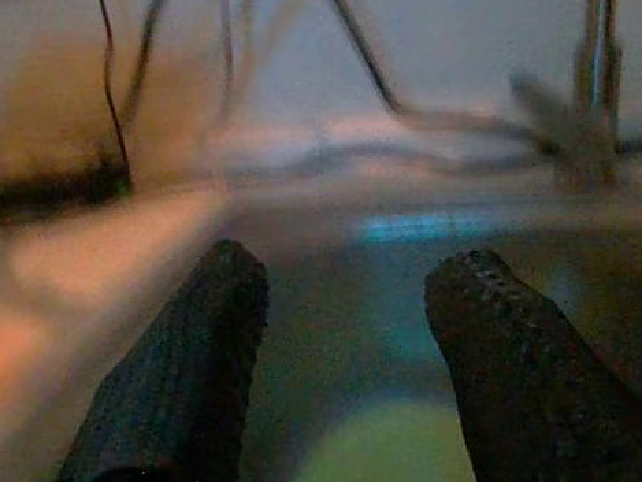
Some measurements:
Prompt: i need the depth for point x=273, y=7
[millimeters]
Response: 404 millimeters, roughly.

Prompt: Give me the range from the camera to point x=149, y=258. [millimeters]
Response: The camera is 374 millimeters from point x=149, y=258.

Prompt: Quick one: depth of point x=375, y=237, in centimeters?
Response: I'd say 36.7 centimeters.

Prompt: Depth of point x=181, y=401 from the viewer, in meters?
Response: Roughly 0.062 meters.

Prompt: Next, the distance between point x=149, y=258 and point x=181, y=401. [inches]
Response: 12.9 inches

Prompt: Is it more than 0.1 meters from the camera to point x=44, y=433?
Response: Yes

